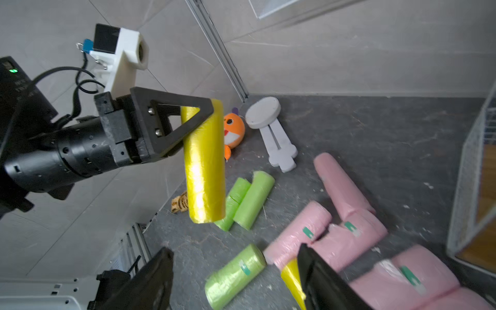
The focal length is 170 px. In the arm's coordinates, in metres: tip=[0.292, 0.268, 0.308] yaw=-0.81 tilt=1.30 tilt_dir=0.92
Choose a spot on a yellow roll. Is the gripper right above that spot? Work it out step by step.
Yellow roll: at (206, 166)
Going straight down, the gripper lands: below the picture
Offset right in the picture ≈ -0.052 m
Offset up in the picture ≈ 0.096 m
Picture right, in the arm's axes = (cos(yaw), sin(yaw)) = (cos(-0.81), sin(-0.81)) = (0.689, -0.724)
Picture up, in the arm's axes = (-sin(yaw), cos(yaw)) = (0.724, 0.689)
Move = offset right · picture right + offset up · picture up = -0.052 · (0.689, -0.724) + 0.096 · (0.724, 0.689) = (0.034, 0.104) m
Goal = tip + move = (0.292, 0.268) + (0.034, 0.104) = (0.326, 0.372) m
Length of the move = √(0.034² + 0.104²) = 0.109 m
Lined up (within 0.02 m)? 0.109 ≥ 0.02, so no
